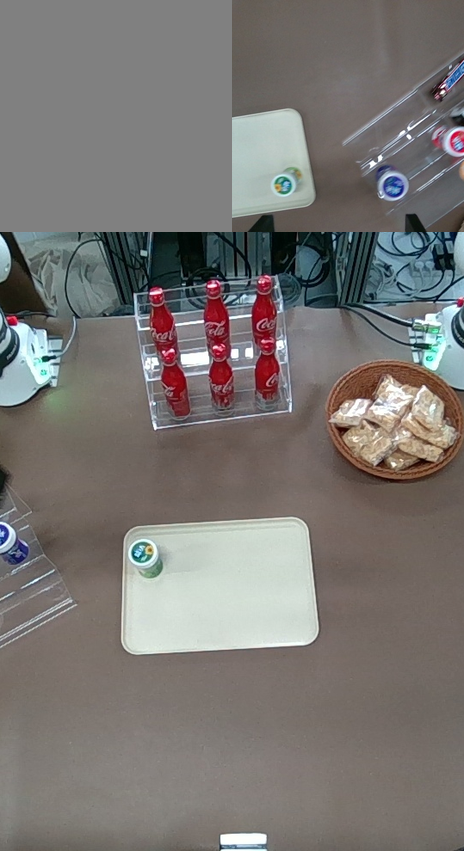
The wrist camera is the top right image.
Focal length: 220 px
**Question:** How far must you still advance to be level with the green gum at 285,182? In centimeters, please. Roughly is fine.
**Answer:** 35

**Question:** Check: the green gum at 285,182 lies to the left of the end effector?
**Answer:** Yes

